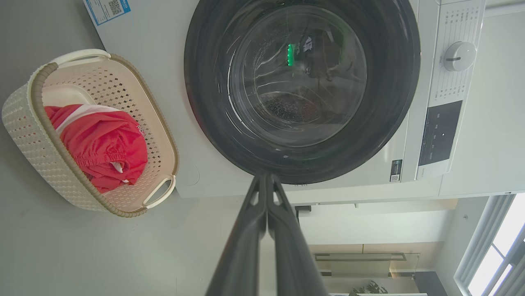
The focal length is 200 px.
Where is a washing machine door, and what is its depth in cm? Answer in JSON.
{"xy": [297, 82], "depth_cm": 48.6}
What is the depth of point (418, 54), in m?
0.350
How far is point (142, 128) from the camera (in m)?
0.475
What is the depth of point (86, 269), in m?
0.383
